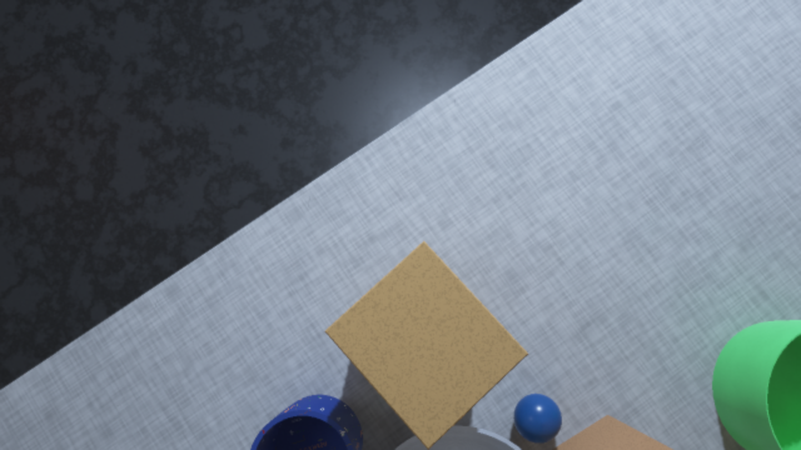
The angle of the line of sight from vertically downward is 8 deg.
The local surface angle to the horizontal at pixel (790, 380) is 0 deg.
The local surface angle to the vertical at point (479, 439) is 38 deg.
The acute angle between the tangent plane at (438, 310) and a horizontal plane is 0 deg.
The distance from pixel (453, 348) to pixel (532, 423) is 22 centimetres.
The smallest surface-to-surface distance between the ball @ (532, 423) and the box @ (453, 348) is 7 centimetres.
